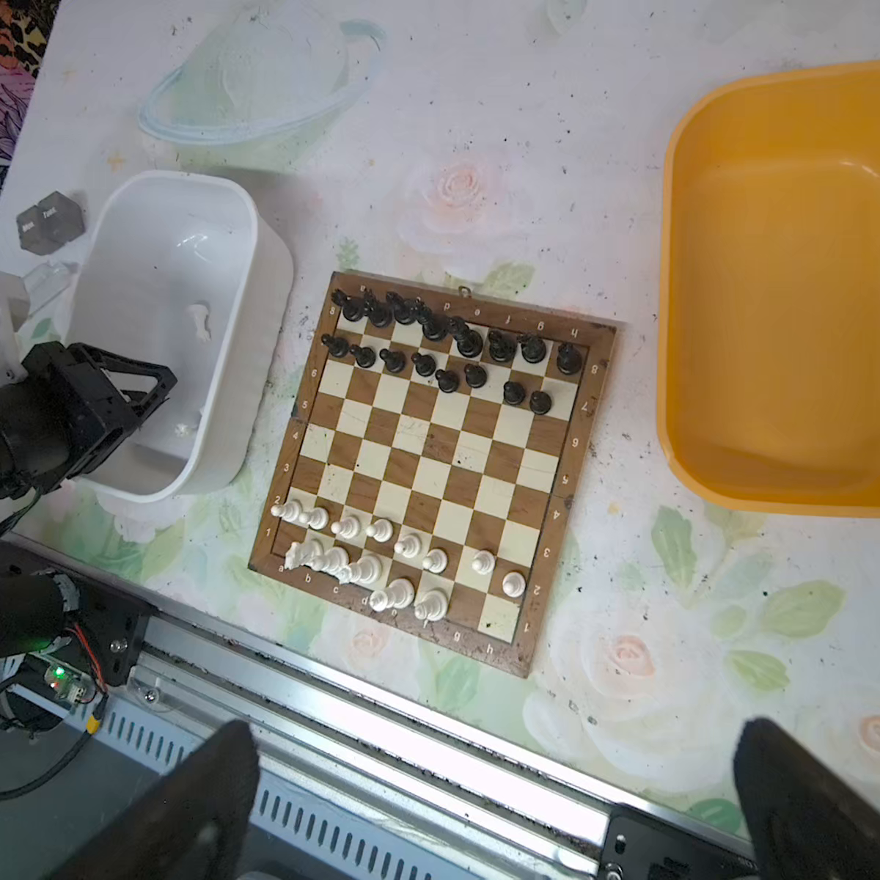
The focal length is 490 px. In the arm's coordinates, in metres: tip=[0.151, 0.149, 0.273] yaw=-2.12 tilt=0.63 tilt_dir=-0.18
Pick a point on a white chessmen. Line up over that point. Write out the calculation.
White chessmen: at (430, 609)
Going straight down, the gripper lands at: (584, 585)
Error right in the image ≈ -0.104 m
Error up in the image ≈ -0.013 m
Image right, in the arm's axes = (cos(yaw), sin(yaw)) = (cos(-2.12), sin(-2.12)) = (-0.522, -0.853)
Image up, in the arm's axes = (-sin(yaw), cos(yaw)) = (0.853, -0.522)
Move = error right * image right + error up * image up = -0.104 * (-0.522, -0.853) + (-0.013) * (0.853, -0.522) = (0.043, 0.095) m
New position = tip + move = (0.151, 0.149) + (0.043, 0.095) = (0.194, 0.244) m
Length of the move = sqrt(0.043^2 + 0.095^2) = 0.104 m
Lined up to begin with (within 0.02 m)? 0.104 >= 0.02, so no
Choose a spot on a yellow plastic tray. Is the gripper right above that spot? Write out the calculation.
Yellow plastic tray: at (826, 258)
Going straight down, the gripper lands at: (584, 585)
Error right in the image ≈ 0.167 m
Error up in the image ≈ 0.210 m
Image right, in the arm's axes = (cos(yaw), sin(yaw)) = (cos(-2.12), sin(-2.12)) = (-0.522, -0.853)
Image up, in the arm's axes = (-sin(yaw), cos(yaw)) = (0.853, -0.522)
Move = error right * image right + error up * image up = 0.167 * (-0.522, -0.853) + 0.210 * (0.853, -0.522) = (0.092, -0.252) m
New position = tip + move = (0.151, 0.149) + (0.092, -0.252) = (0.243, -0.103) m
Length of the move = sqrt(0.092^2 + (-0.252)^2) = 0.268 m
Lined up (within 0.02 m)? 0.268 >= 0.02, so no
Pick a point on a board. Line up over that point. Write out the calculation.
Board: at (454, 466)
Going straight down, the gripper lands at: (584, 585)
Error right in the image ≈ -0.094 m
Error up in the image ≈ 0.082 m
Image right, in the arm's axes = (cos(yaw), sin(yaw)) = (cos(-2.12), sin(-2.12)) = (-0.522, -0.853)
Image up, in the arm's axes = (-sin(yaw), cos(yaw)) = (0.853, -0.522)
Move = error right * image right + error up * image up = -0.094 * (-0.522, -0.853) + 0.082 * (0.853, -0.522) = (0.119, 0.037) m
New position = tip + move = (0.151, 0.149) + (0.119, 0.037) = (0.270, 0.186) m
Length of the move = sqrt(0.119^2 + 0.037^2) = 0.125 m
Lined up to begin with (within 0.02 m)? 0.125 >= 0.02, so no
